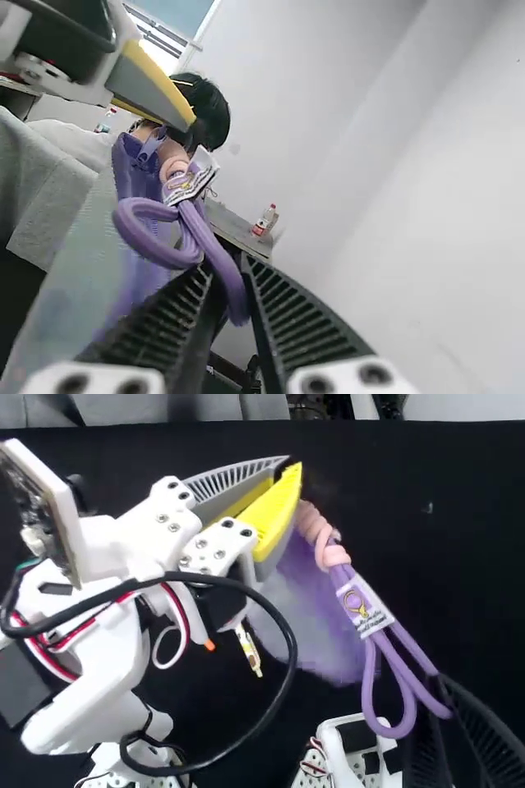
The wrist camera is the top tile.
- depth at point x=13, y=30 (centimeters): 14
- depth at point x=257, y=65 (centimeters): 222
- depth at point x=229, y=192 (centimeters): 227
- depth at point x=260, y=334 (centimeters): 10
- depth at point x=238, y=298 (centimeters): 12
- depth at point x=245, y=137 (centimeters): 225
